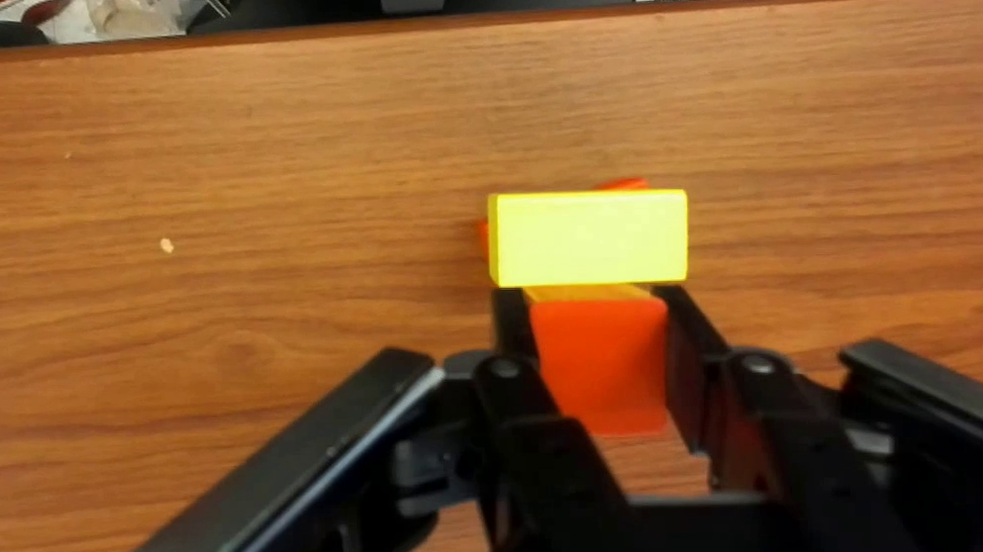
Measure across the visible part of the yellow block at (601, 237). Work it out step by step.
True span ≈ 5.1 cm
Endpoints: (489, 241), (688, 235)
Span in pixels = √((688 − 489)² + (241 − 235)²) = 199 px
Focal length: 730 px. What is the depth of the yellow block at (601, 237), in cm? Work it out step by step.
Distance = focal length × true span / span in pixels = 730 × 5.1 / 199 = 18.7 cm
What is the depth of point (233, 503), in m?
0.092
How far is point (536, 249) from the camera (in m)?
0.185
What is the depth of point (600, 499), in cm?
8.8
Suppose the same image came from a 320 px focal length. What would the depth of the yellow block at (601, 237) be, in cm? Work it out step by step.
Distance = focal length × true span / span in pixels = 320 × 5.1 / 199 = 8.2 cm
